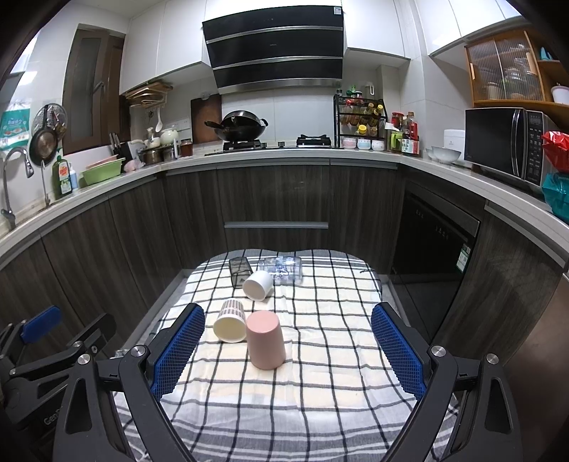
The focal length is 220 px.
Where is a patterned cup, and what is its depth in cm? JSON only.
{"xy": [231, 322], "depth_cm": 42.1}
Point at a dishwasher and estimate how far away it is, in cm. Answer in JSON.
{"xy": [434, 242], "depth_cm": 72.6}
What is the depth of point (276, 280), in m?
0.64
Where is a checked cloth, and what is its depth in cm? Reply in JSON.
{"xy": [320, 391], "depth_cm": 32.7}
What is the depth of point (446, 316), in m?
0.60
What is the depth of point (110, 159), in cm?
93.8
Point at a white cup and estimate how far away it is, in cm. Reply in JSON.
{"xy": [259, 284], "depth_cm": 54.0}
